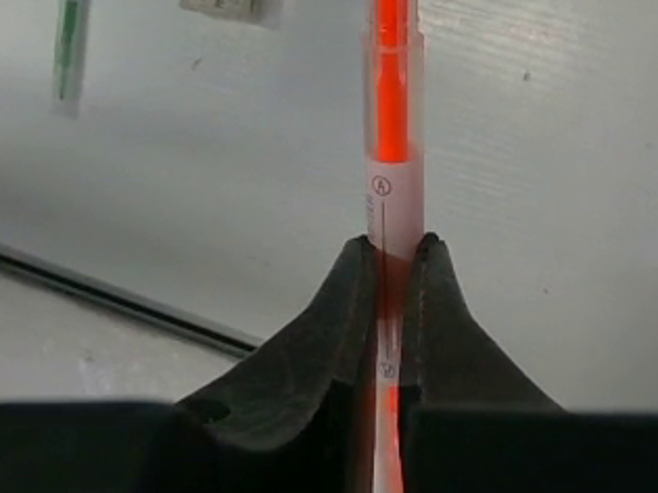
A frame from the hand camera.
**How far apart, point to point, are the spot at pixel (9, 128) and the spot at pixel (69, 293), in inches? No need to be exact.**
3 inches

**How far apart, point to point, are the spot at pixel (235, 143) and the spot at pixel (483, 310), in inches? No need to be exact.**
5 inches

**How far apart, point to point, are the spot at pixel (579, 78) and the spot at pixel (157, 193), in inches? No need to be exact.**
8 inches

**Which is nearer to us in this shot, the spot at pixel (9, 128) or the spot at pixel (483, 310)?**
the spot at pixel (483, 310)

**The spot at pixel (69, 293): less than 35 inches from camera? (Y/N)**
Y

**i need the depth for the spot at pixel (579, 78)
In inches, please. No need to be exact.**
12 inches

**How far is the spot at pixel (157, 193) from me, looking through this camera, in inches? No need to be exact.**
15 inches

